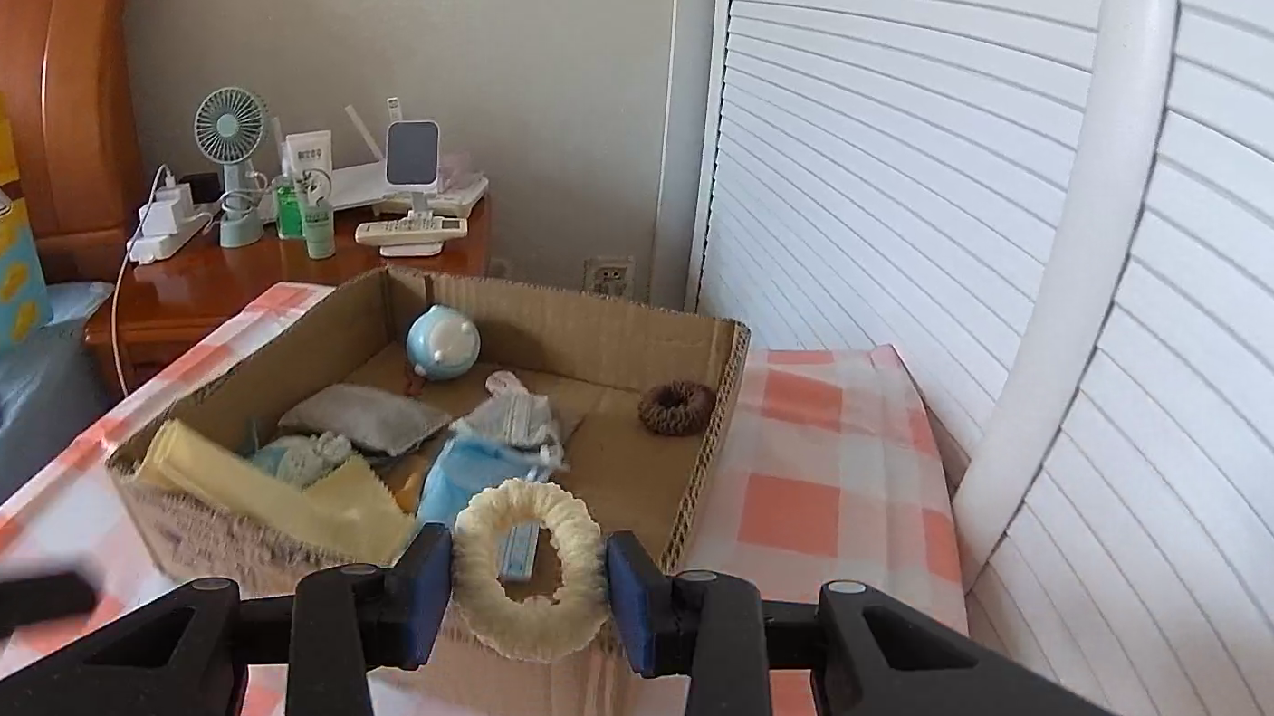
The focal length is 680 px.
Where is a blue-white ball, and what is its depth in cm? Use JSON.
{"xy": [443, 342], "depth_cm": 40.8}
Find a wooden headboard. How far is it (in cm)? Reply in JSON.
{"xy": [11, 30], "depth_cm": 64.4}
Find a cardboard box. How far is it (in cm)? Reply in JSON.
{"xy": [706, 452], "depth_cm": 27.9}
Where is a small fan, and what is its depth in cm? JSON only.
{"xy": [233, 129], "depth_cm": 75.5}
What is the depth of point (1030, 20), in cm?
28.2
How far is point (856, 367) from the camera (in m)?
0.47
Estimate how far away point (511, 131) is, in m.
0.97
